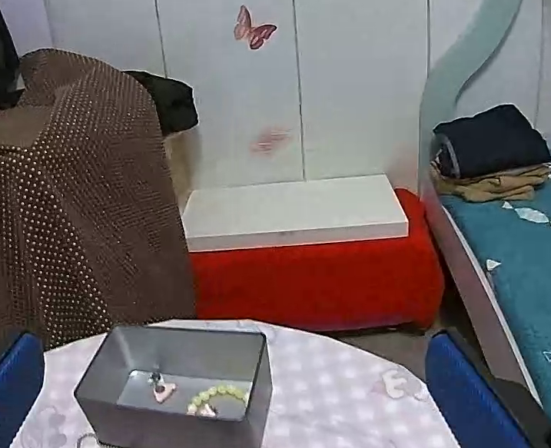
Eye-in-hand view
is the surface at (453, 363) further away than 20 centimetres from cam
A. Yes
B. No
B
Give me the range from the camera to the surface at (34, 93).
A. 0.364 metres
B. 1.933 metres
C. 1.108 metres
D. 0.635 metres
C
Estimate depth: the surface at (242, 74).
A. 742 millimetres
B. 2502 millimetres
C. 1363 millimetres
C
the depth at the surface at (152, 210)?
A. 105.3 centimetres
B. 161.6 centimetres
A
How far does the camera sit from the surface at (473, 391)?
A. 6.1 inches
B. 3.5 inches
B
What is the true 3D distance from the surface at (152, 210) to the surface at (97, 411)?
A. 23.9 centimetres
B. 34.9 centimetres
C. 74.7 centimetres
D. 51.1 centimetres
C
